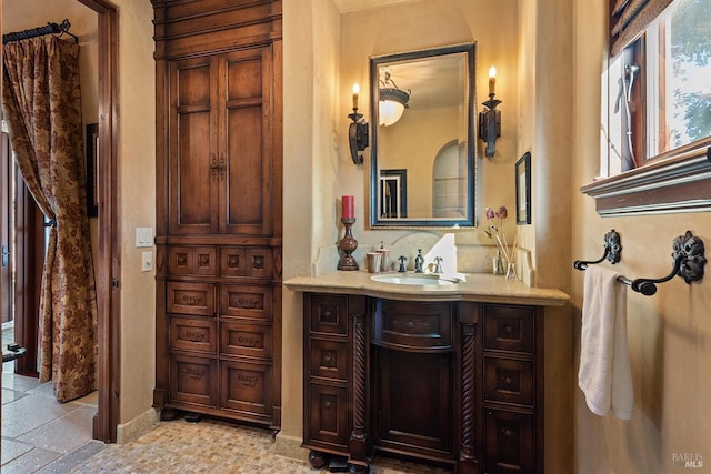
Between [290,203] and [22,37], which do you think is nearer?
[290,203]

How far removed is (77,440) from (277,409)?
1216 mm

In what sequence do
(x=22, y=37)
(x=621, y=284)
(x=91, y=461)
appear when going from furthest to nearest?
(x=22, y=37) → (x=91, y=461) → (x=621, y=284)

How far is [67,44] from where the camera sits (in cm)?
257

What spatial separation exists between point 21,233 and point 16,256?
22 cm

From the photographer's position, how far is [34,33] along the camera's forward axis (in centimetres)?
259

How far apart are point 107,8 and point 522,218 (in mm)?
2681

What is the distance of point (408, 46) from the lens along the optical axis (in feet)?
7.49

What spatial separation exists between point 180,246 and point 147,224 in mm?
250

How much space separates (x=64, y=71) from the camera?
255 centimetres

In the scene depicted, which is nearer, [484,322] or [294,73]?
[484,322]

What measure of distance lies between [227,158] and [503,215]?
1.75 m

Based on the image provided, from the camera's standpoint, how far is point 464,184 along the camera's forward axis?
219cm

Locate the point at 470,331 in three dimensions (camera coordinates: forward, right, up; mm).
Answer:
(1631, 530, -436)

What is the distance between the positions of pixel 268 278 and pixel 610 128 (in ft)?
6.08

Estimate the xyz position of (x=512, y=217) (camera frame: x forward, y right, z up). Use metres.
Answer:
(2.12, 0.94, 0.12)

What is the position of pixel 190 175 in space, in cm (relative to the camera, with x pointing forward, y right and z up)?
(237, -110, 41)

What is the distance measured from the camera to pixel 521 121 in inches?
77.4

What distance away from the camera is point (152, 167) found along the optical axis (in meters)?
2.37

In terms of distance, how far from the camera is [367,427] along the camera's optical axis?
183 centimetres

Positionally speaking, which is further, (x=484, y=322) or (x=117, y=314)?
(x=117, y=314)

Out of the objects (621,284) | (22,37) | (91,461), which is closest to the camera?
(621,284)

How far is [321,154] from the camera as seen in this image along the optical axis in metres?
2.13
